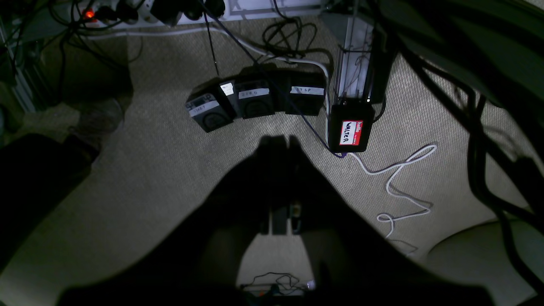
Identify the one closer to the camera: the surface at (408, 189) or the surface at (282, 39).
The surface at (282, 39).
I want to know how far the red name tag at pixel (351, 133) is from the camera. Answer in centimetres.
60.5 cm.
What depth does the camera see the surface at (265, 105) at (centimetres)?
62.4 cm.
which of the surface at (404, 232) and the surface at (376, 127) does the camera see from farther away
The surface at (404, 232).
